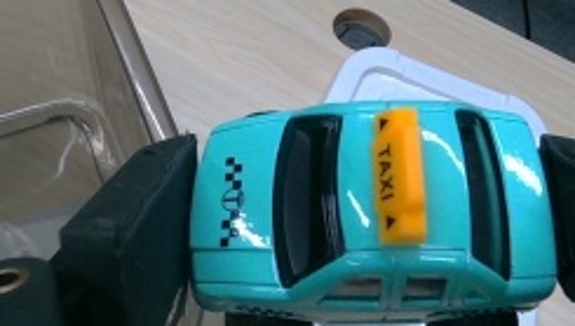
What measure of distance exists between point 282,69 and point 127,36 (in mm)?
179

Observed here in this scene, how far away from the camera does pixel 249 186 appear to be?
8.4cm

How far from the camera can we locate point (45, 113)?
13.34 inches

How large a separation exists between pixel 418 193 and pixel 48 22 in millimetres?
280

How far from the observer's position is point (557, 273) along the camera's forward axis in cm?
8.1

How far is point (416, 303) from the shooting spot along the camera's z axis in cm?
8.1

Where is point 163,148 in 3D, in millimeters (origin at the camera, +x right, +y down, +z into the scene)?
(-22, -3, 91)

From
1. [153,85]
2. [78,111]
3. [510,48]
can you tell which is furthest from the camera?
[510,48]

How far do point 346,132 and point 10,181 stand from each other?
29.1 centimetres

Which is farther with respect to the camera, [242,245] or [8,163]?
[8,163]

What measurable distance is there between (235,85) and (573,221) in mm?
310

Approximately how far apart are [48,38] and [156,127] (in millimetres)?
150

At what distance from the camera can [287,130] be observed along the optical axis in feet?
0.28

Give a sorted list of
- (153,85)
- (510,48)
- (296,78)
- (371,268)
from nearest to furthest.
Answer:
1. (371,268)
2. (153,85)
3. (296,78)
4. (510,48)

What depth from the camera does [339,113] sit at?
0.08 m

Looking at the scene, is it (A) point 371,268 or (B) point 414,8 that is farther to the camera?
(B) point 414,8

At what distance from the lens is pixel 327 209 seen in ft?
0.26

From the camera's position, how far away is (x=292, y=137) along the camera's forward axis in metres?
0.09

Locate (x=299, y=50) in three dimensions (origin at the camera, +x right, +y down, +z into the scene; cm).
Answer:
(1.0, -8.8, 39.4)

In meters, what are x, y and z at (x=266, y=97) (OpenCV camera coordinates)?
(-0.015, -0.048, 0.368)

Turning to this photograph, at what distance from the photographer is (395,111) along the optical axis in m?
0.08

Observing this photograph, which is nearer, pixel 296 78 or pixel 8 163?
pixel 8 163
